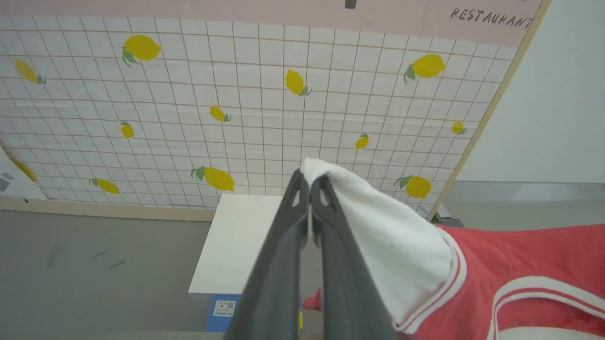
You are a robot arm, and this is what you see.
Now determine: point <215, 153> or point <224, 94>, which is farther from the camera? Answer: Of the two, point <215, 153> and point <224, 94>, the farther is point <215, 153>.
Now determine: the low white box at <235, 236> or point <294, 5>, which is farther from the camera? Answer: Of the two, the low white box at <235, 236> and point <294, 5>, the farther is the low white box at <235, 236>.
Now determine: point <91, 274> or point <430, 36>, which is farther from the camera? Answer: Of the two, point <91, 274> and point <430, 36>, the farther is point <91, 274>.
